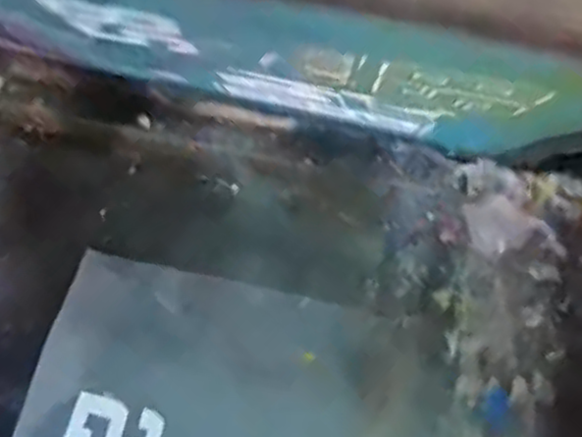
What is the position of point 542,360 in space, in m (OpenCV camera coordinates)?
(0.209, 0.119, 0.658)

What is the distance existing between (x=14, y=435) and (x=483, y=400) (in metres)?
0.375

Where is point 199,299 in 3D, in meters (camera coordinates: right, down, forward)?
(-0.080, 0.070, 0.655)

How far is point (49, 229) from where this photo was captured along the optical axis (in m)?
0.688

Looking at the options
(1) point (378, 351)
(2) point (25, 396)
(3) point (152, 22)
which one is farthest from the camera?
(1) point (378, 351)

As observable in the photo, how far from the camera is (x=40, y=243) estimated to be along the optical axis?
0.681 meters

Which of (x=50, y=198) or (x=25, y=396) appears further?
(x=50, y=198)

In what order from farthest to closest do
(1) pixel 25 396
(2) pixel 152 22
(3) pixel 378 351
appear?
(3) pixel 378 351 → (1) pixel 25 396 → (2) pixel 152 22

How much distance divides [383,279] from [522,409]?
155mm

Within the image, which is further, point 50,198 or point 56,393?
point 50,198

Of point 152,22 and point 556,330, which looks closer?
point 152,22

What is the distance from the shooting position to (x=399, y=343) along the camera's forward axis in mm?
652

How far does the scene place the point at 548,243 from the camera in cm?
72.1

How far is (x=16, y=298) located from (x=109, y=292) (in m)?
0.094

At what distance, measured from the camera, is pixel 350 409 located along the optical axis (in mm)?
619

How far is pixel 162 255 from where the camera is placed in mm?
684

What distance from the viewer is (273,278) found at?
678mm

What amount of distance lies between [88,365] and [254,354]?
13.8 cm

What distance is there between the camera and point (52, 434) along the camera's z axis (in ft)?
1.891

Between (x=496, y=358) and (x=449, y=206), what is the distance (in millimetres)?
152

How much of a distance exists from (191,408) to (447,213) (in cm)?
30.1

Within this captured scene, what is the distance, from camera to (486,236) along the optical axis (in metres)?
0.714

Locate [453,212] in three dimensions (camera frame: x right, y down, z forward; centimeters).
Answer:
(15.1, -0.5, 72.8)
